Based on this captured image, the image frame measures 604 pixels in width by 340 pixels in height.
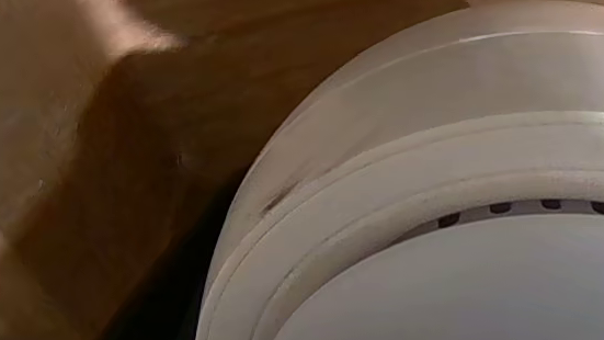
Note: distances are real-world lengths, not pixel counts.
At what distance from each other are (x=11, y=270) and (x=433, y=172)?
9.1 centimetres

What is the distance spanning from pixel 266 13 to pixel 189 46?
0.020 meters

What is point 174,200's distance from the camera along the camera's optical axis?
184 mm

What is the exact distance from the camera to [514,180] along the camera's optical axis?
65 mm

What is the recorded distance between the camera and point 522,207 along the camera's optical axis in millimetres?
65

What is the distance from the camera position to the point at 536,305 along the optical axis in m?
0.065

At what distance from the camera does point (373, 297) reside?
0.070 metres

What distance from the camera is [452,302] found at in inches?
2.65

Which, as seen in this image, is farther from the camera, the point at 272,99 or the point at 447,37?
the point at 272,99

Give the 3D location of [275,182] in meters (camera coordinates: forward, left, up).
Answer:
(0.078, 0.002, -0.001)

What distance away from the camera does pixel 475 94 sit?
6.8 centimetres

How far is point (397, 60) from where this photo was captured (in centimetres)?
7.9

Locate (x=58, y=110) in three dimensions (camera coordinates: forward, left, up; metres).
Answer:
(0.151, 0.045, 0.011)

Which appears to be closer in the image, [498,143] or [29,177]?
[498,143]

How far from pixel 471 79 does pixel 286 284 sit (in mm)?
28

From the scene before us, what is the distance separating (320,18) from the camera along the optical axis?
0.161 meters

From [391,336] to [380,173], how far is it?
1.7cm

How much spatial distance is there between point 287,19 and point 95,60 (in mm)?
41

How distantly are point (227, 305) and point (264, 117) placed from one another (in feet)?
0.334

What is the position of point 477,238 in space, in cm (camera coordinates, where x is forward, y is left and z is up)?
(6.4, -1.6, -0.6)
